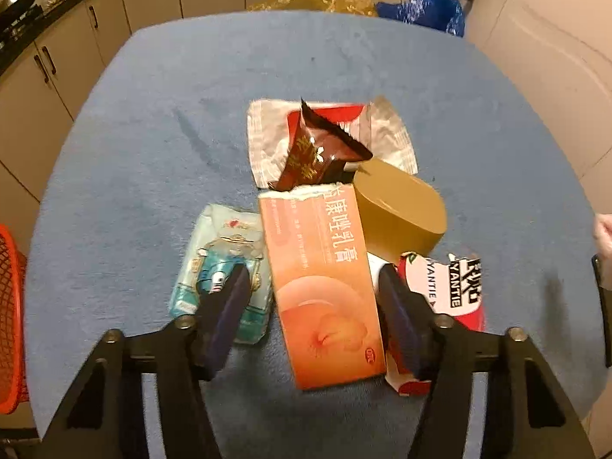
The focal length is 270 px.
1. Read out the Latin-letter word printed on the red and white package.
YANTIE
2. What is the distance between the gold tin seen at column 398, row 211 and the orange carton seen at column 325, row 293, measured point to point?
Approximately 5.7 cm.
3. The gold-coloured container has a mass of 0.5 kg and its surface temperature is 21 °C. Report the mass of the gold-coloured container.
0.5 kg
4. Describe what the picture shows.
A black two-fingered gripper reaches over a blue surface holding an orange box, a light blue pack, a gold-coloured container and several wrapped or packaged items.
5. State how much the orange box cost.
I can't tell the price of the orange box from the photo.
